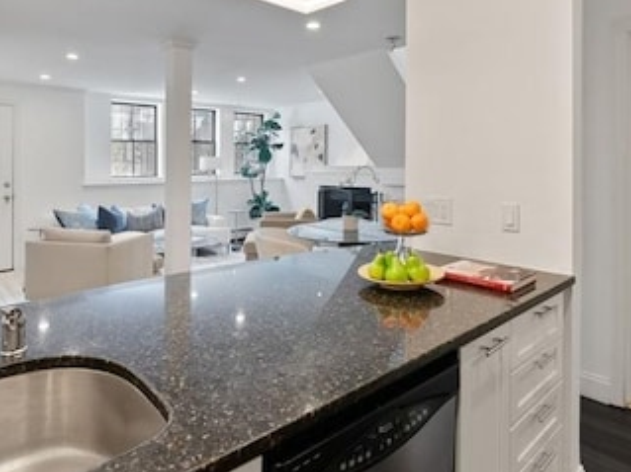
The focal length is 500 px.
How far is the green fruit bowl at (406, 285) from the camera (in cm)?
165.4
